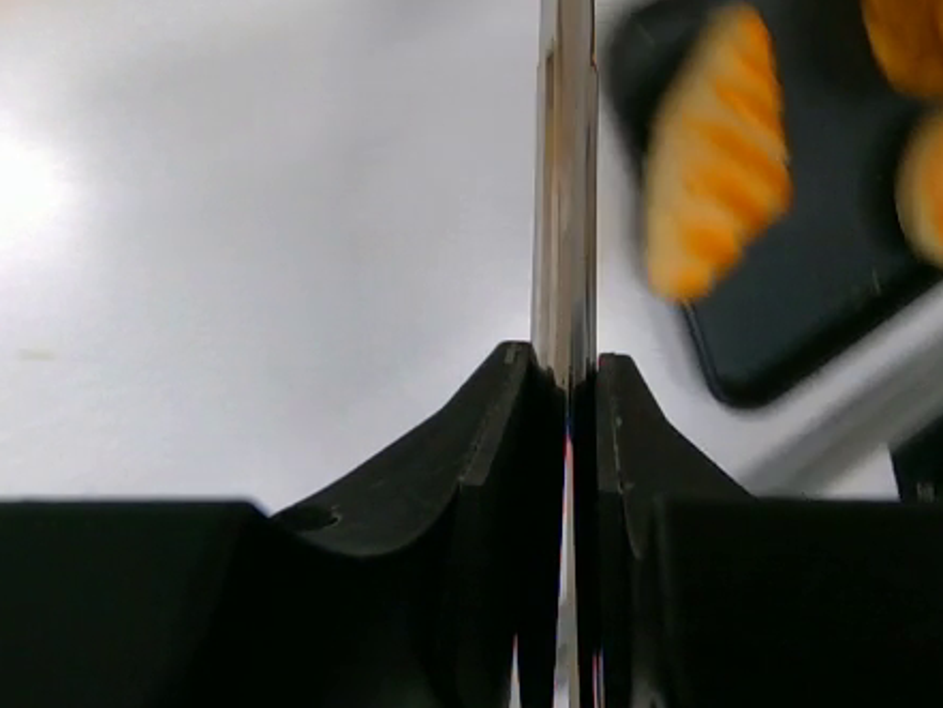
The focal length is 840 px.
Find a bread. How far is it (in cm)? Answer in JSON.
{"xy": [717, 182], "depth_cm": 39.6}
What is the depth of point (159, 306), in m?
0.337
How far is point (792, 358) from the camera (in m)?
0.512
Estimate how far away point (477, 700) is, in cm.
8.8
